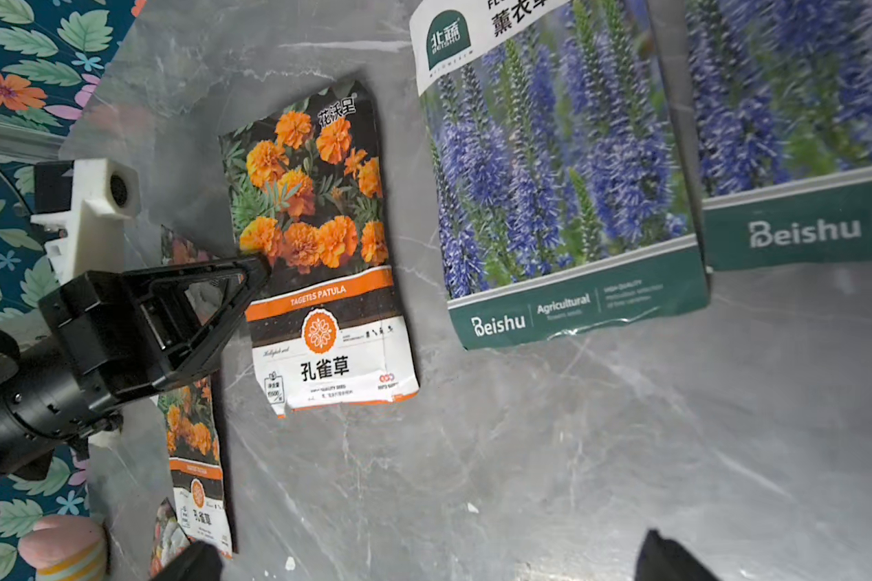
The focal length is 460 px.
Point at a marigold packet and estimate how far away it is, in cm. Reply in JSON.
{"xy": [332, 352], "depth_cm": 27.2}
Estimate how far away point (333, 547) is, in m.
0.303
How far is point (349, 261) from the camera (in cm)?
26.7
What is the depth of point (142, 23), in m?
0.497
